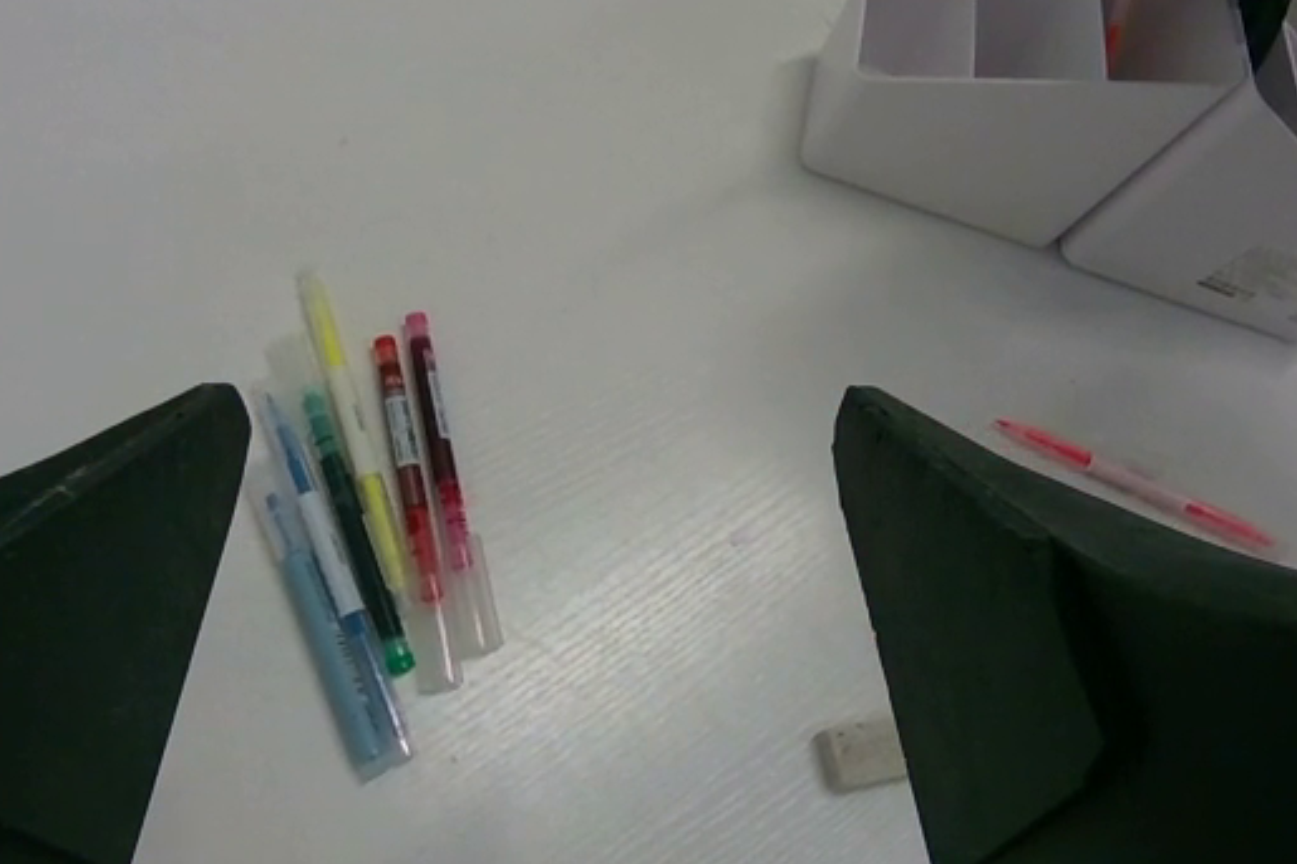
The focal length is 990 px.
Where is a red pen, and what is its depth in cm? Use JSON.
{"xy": [479, 636], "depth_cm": 35.7}
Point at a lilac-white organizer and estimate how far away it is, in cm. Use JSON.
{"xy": [965, 102], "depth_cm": 44.4}
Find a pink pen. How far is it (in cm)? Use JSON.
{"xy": [1129, 479], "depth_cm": 44.4}
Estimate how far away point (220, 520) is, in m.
0.143
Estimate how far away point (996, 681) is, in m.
0.094
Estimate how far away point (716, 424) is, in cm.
42.3
